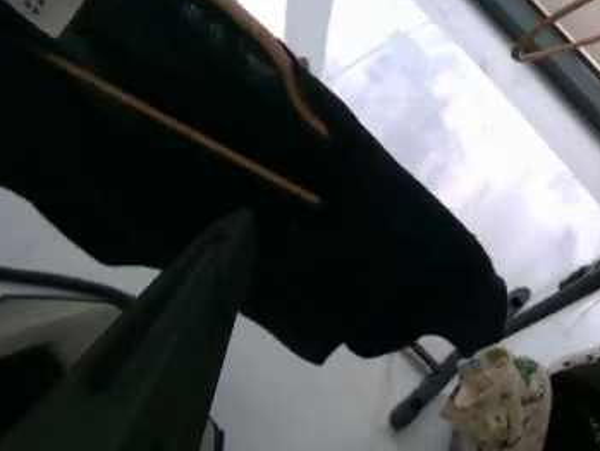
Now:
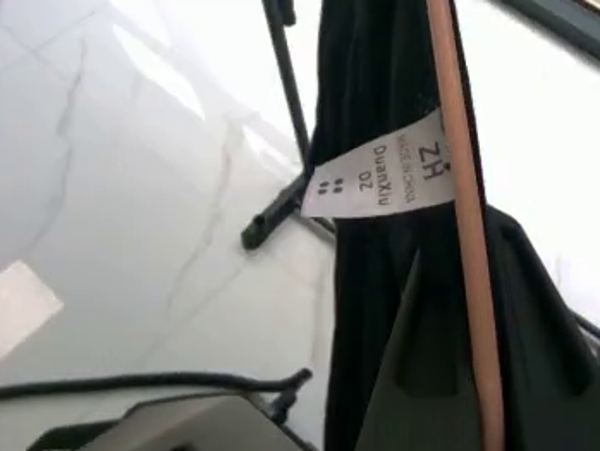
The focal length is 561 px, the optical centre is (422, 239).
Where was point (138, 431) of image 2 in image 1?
out of view
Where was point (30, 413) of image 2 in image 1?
out of view
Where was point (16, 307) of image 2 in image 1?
out of view
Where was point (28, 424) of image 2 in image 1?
out of view
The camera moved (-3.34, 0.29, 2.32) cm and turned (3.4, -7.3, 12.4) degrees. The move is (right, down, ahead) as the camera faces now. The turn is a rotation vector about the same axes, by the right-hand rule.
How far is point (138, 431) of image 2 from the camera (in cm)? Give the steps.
Match in image 1: out of view, so can't triangulate
Estimated depth ≈ 62.8 cm
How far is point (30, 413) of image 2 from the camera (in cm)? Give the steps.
Match in image 1: out of view, so can't triangulate
Estimated depth ≈ 80.1 cm
